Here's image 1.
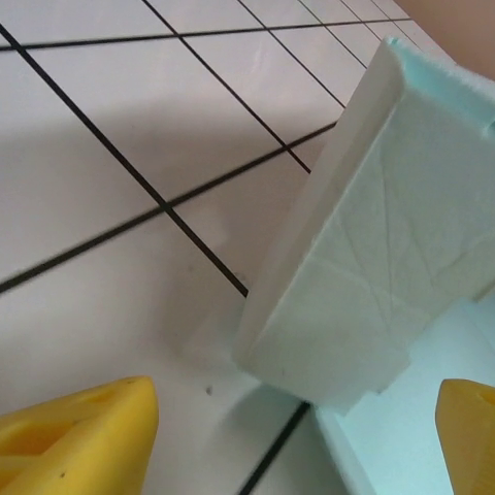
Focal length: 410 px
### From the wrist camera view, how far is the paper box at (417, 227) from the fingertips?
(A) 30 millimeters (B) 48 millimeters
B

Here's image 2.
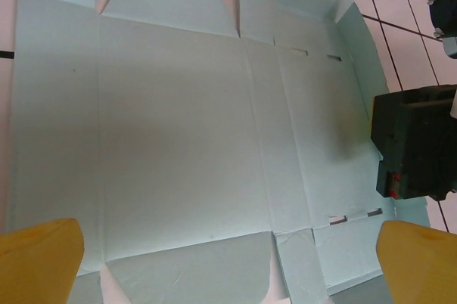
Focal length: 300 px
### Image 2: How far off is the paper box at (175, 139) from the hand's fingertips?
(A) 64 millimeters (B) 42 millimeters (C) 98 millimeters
C

